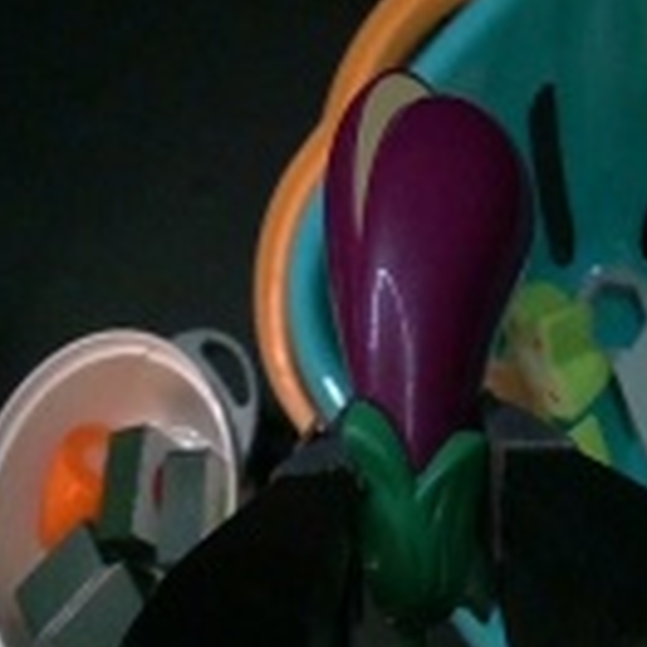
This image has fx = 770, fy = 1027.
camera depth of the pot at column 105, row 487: 0.314 metres
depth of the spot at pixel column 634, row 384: 0.287 metres
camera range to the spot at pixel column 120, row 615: 0.295 metres
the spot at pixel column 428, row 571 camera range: 0.108 metres
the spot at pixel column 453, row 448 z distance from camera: 0.112 metres
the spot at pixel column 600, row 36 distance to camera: 0.255 metres
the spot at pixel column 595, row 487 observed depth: 0.100 metres
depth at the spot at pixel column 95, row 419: 0.340 metres
